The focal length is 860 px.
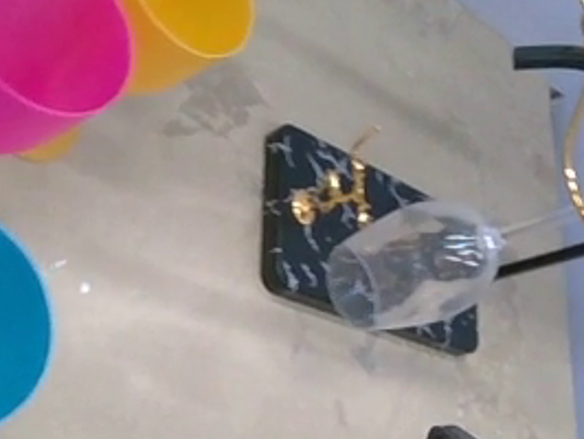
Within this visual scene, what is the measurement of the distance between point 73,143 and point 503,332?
1.661ft

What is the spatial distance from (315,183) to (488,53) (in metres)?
0.422

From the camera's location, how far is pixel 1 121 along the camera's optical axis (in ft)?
1.187

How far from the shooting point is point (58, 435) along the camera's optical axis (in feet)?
1.605

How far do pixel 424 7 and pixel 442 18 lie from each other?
32 millimetres

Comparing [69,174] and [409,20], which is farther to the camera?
[409,20]

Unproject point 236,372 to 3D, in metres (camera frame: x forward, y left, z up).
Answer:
(0.602, 0.040, -0.109)

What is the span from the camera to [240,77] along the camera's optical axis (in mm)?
696

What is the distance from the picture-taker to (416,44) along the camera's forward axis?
35.67 inches

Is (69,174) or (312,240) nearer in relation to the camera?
(69,174)

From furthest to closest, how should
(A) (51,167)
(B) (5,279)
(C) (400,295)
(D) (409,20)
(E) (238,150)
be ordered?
(D) (409,20) > (E) (238,150) > (A) (51,167) > (C) (400,295) > (B) (5,279)

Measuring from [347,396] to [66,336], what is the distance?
0.843ft

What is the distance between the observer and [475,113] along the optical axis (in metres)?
0.958

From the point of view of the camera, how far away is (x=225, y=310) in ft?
2.008

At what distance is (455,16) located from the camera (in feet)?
3.243

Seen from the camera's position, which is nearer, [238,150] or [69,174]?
[69,174]

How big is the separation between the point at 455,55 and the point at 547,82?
221 millimetres

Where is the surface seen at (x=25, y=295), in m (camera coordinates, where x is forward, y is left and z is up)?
(0.326, 0.104, -0.029)

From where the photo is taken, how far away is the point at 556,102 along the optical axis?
114.6 centimetres

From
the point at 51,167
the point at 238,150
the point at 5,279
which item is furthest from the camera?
the point at 238,150

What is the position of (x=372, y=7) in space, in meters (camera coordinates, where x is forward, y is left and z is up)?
(0.866, -0.078, 0.206)

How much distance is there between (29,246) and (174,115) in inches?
6.62

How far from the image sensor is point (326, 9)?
808mm
